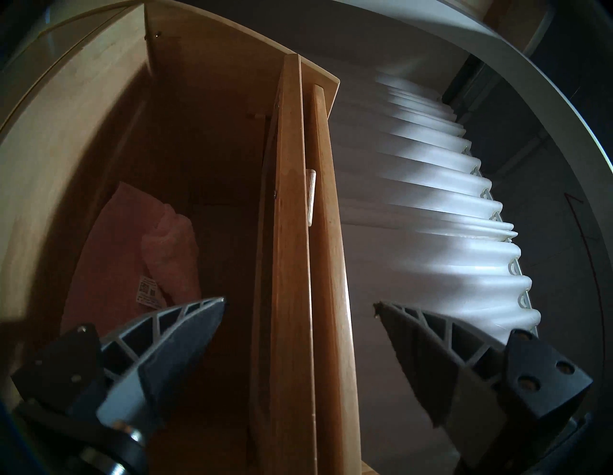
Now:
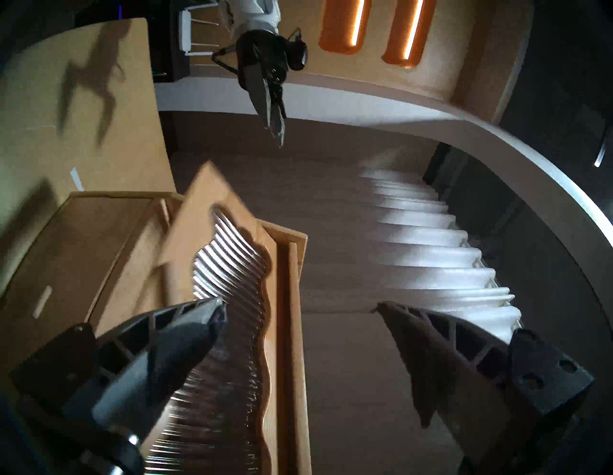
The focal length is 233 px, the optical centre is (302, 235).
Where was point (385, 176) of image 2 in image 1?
[404, 86]
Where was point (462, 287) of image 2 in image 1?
[468, 214]
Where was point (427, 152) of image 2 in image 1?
[451, 68]
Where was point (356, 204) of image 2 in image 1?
[369, 111]
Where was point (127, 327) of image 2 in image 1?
on the gripper
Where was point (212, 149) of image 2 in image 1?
hidden
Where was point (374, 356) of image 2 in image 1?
[371, 269]
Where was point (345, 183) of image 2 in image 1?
[358, 86]
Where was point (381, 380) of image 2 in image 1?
[375, 293]
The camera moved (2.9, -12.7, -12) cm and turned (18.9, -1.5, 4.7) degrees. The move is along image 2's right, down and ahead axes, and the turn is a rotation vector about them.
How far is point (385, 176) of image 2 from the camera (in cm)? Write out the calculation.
Same point in image 1: (404, 86)
Lens distortion: too large to triangulate
Estimated depth ≈ 267.0 cm
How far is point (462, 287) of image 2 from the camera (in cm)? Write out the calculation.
Same point in image 1: (468, 214)
Lens distortion: too large to triangulate
Estimated depth ≈ 166.2 cm
